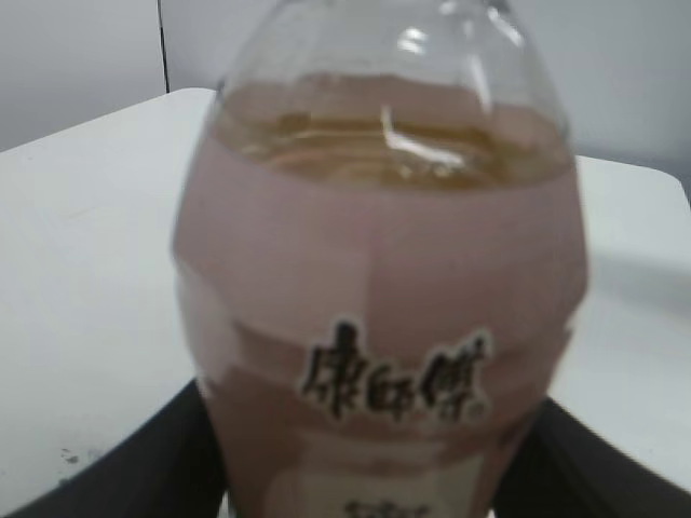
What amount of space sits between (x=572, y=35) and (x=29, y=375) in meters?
0.53

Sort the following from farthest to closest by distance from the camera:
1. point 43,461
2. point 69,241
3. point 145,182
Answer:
point 145,182, point 69,241, point 43,461

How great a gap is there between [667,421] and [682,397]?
23mm

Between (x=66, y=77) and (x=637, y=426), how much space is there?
0.63 m

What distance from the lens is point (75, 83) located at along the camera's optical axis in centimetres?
60.9

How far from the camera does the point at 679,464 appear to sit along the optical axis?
25.1cm

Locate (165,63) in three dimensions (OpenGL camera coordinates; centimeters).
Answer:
(-23.6, 23.5, -70.3)

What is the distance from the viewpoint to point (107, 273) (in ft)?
1.17

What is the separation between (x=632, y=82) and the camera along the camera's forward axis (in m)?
0.53

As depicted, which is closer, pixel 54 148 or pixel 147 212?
pixel 147 212

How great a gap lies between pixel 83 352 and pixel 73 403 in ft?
0.12

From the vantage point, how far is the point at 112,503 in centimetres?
6.6

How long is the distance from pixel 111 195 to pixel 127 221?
0.158 feet

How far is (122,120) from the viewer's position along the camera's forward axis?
0.59 meters

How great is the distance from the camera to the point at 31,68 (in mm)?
562

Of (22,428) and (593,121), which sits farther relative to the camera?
(593,121)

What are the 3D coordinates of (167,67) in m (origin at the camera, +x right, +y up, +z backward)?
(-0.235, 0.230, -0.707)

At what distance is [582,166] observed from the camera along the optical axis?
1.800ft

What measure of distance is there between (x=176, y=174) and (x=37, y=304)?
0.19m

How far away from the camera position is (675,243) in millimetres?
428

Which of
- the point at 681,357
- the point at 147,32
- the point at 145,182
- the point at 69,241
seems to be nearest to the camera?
the point at 681,357

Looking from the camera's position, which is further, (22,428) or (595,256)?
(595,256)

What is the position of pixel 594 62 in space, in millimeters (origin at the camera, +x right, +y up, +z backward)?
(246, 178, -530)
